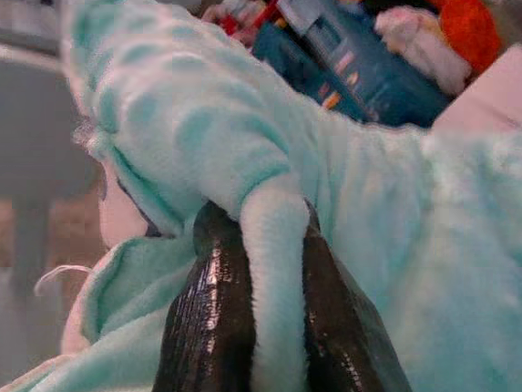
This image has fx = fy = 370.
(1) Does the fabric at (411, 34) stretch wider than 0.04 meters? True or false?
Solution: true
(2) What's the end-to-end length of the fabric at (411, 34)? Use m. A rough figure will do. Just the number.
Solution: 0.25
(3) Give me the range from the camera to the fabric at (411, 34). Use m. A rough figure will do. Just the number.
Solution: 0.81
